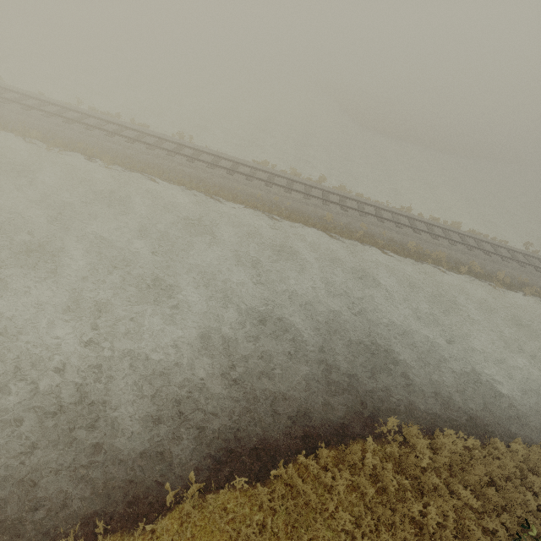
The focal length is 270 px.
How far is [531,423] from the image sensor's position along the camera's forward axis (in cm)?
1137

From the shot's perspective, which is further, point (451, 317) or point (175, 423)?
point (451, 317)

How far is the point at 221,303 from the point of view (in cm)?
1192

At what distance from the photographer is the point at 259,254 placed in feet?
48.9

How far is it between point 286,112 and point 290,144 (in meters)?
13.0

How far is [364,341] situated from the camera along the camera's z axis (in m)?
12.3

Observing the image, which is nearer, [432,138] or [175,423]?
[175,423]

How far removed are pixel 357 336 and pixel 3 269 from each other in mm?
14856

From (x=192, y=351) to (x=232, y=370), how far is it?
167 centimetres

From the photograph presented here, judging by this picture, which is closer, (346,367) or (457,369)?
(346,367)

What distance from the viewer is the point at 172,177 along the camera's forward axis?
1772 cm

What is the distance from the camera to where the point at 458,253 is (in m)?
19.5

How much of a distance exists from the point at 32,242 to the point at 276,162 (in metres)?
19.1

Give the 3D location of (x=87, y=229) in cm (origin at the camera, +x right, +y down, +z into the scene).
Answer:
(-892, -200, 1318)

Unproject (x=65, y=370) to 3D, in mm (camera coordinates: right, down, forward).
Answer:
(-6465, 3159, 8531)

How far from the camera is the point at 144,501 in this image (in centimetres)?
677

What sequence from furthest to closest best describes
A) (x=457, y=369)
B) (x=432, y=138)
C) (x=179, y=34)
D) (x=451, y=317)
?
(x=179, y=34)
(x=432, y=138)
(x=451, y=317)
(x=457, y=369)

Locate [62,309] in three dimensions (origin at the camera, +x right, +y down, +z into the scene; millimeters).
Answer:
(-7673, 1447, 9961)

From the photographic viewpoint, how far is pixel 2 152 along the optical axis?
15.9 meters

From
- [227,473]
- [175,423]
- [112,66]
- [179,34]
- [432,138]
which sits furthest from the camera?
[179,34]

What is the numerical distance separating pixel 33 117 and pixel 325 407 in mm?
24519

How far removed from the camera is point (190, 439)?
7984 millimetres
